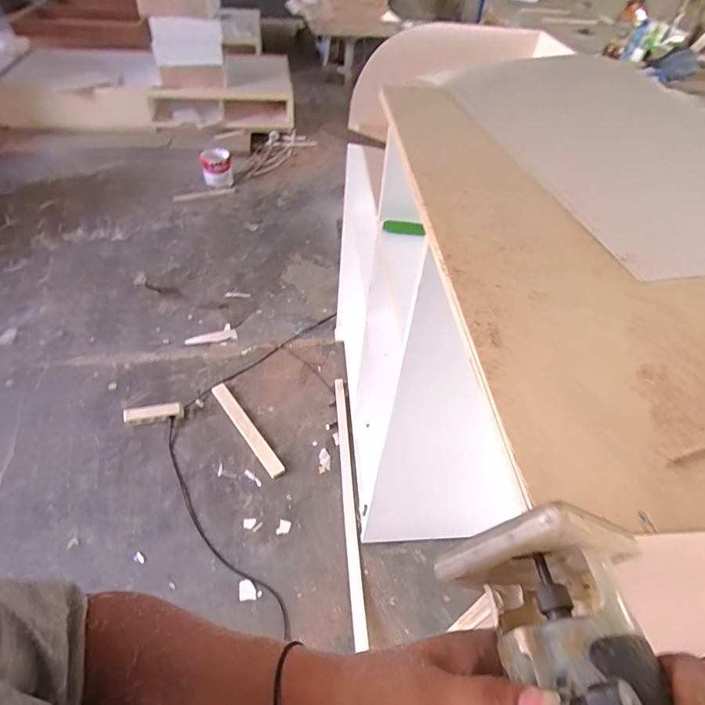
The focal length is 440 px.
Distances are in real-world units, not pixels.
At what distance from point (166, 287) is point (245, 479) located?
46.37 inches

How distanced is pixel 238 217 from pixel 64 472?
178.3 cm

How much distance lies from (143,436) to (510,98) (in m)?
1.668

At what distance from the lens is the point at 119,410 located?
1693 millimetres

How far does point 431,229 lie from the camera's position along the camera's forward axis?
1.635ft

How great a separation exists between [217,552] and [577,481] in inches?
52.53

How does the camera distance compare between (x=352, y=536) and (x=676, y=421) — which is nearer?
(x=676, y=421)

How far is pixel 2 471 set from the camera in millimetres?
1541

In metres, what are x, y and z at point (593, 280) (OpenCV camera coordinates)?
(0.251, -0.076, 0.462)

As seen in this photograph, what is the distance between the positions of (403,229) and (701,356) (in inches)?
27.70

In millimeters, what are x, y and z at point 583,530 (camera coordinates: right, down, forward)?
(116, 90, 223)

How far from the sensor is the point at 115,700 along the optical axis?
282 millimetres

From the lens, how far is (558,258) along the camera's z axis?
0.484m

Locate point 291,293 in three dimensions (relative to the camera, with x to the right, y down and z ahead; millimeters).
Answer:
(-317, -305, 2283)

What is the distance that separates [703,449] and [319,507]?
131.1cm

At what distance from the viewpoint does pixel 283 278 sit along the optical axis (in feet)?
7.610

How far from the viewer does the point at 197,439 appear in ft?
5.400

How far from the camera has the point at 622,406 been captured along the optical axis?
341 mm

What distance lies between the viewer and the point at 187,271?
226.1 centimetres

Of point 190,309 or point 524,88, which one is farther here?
point 190,309

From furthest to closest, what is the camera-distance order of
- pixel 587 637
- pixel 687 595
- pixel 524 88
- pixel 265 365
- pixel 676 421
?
pixel 265 365 → pixel 524 88 → pixel 687 595 → pixel 676 421 → pixel 587 637

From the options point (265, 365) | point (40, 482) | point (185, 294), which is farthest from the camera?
point (185, 294)

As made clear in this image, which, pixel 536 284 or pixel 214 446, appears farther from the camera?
pixel 214 446
